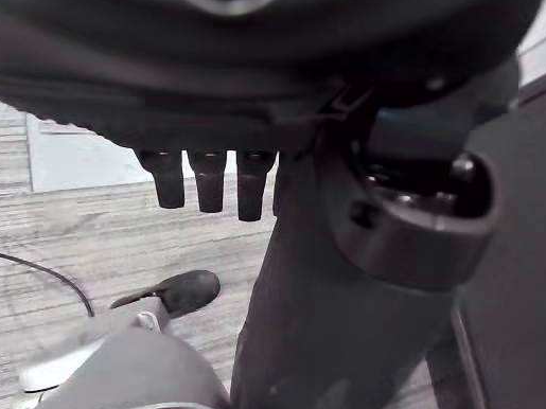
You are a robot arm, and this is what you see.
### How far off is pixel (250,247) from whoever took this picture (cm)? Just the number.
67.9

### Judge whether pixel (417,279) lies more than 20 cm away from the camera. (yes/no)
No.

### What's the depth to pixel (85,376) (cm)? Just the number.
14.5

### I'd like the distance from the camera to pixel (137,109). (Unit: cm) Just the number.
6.0

